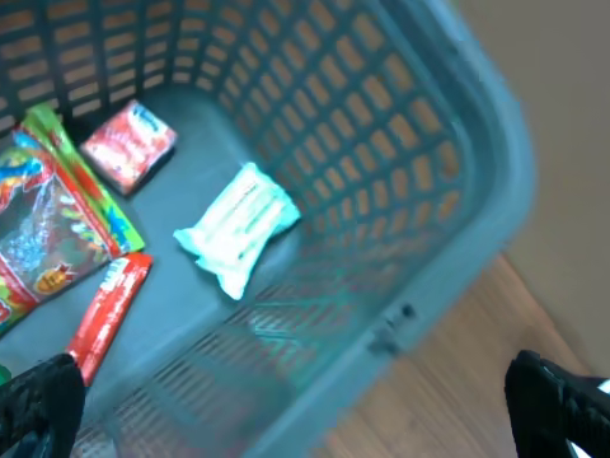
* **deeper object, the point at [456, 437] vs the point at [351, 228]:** The point at [456, 437]
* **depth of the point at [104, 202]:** 35.1 centimetres
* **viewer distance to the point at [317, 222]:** 41.1 centimetres
